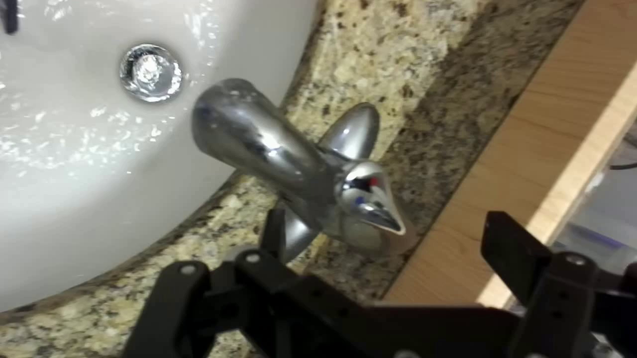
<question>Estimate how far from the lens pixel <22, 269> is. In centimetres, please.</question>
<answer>approx. 24.7 centimeters</answer>
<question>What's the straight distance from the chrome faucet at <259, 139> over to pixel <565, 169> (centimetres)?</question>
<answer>approx. 20.4 centimeters</answer>
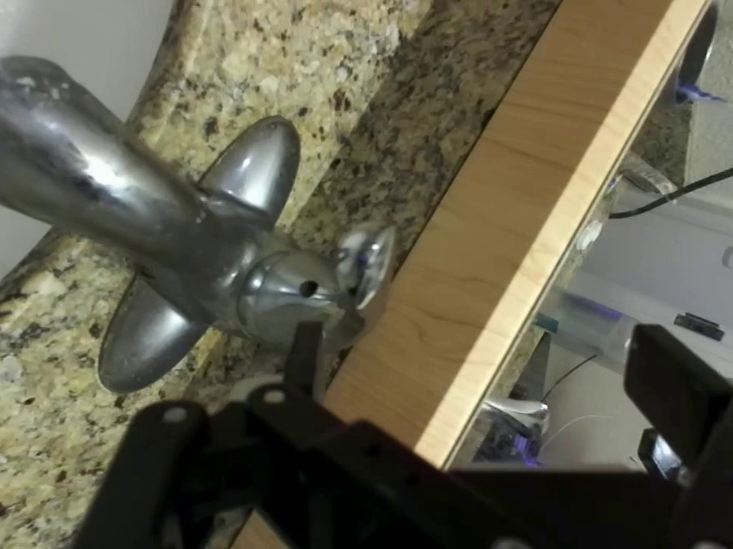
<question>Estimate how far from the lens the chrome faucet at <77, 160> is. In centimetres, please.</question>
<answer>approx. 14.7 centimeters</answer>
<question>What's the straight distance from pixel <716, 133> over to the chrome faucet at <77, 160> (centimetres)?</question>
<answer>approx. 73.6 centimeters</answer>
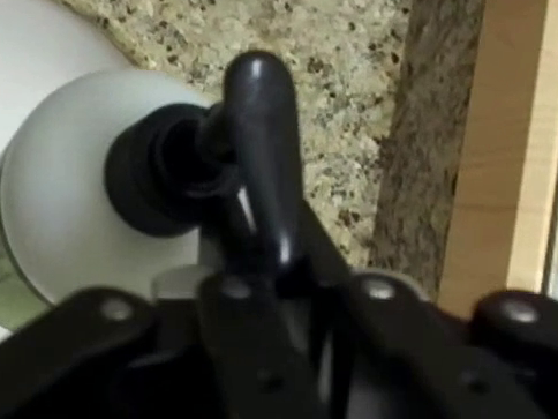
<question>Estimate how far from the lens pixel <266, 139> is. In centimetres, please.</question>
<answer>approx. 13.6 centimeters</answer>
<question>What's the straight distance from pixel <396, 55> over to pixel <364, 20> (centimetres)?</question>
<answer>approx. 3.5 centimeters</answer>
